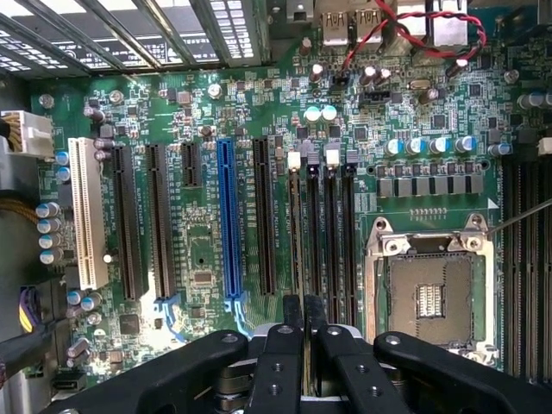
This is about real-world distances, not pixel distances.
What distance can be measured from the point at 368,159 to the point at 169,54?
127mm

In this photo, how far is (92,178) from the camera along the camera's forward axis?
19.4cm

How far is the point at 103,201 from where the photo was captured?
0.20 meters

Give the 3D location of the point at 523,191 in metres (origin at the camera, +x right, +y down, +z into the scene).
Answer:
(0.145, -0.011, 0.196)

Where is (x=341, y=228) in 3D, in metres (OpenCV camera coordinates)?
(0.039, 0.011, 0.200)

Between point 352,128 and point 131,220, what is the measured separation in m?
0.14

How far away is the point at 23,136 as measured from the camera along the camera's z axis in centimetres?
17.8

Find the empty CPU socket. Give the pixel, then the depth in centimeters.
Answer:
(429,297), 20.2 centimeters

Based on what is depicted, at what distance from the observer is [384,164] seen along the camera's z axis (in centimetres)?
19.9

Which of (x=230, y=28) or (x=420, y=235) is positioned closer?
(x=230, y=28)

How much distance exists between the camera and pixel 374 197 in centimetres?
20.0

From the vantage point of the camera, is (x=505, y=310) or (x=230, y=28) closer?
(x=230, y=28)

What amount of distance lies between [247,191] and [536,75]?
181mm

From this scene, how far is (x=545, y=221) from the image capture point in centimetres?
19.4

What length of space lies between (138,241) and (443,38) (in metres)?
0.20

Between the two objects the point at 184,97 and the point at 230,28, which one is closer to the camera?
the point at 230,28

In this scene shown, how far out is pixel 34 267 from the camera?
20.3cm

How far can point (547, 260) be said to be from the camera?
0.642 ft
